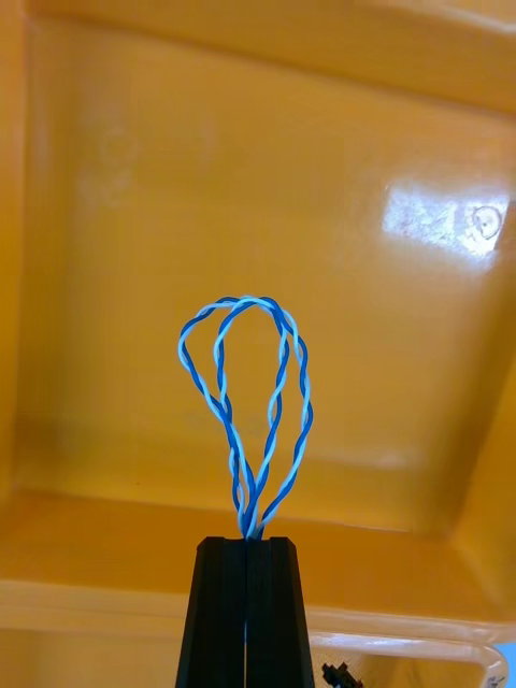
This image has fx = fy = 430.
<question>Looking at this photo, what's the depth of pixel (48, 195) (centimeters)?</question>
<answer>22</answer>
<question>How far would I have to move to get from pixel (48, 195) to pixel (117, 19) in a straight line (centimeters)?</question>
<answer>9</answer>
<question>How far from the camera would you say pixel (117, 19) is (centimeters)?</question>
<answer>20</answer>
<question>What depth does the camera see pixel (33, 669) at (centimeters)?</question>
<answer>31</answer>
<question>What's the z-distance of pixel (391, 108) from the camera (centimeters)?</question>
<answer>22</answer>
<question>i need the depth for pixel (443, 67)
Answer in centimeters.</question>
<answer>21</answer>
